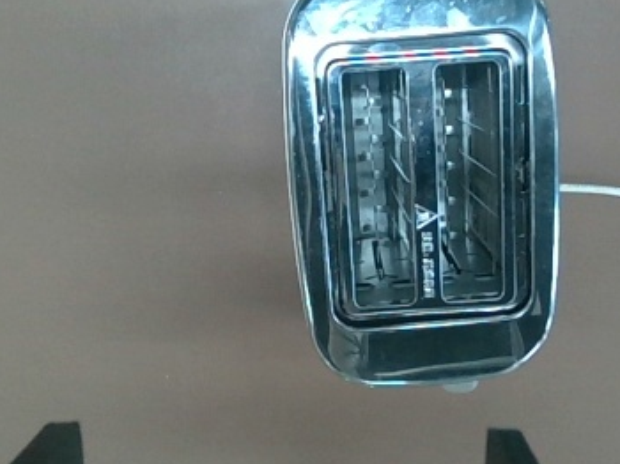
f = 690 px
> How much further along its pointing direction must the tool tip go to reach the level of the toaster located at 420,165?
23.8 cm
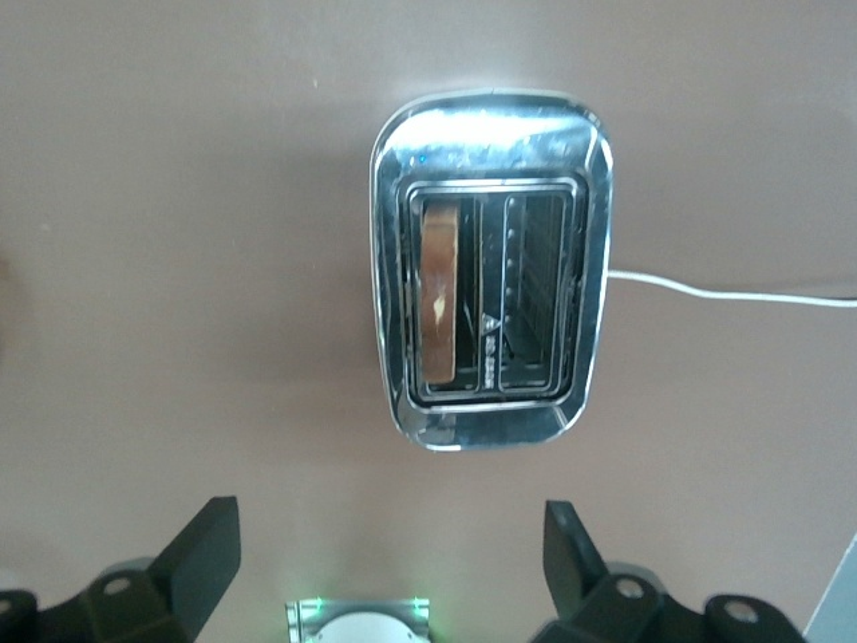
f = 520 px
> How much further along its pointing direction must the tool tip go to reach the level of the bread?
18.3 cm
